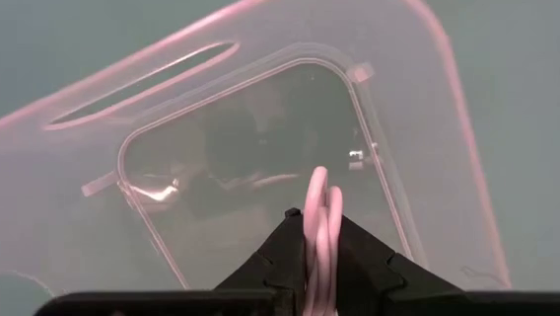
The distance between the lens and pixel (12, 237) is 168 mm.
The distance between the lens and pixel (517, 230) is 161 mm.
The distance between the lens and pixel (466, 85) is 145 mm.
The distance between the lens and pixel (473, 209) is 159 mm.
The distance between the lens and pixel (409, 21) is 140 mm.
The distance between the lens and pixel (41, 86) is 151 mm.
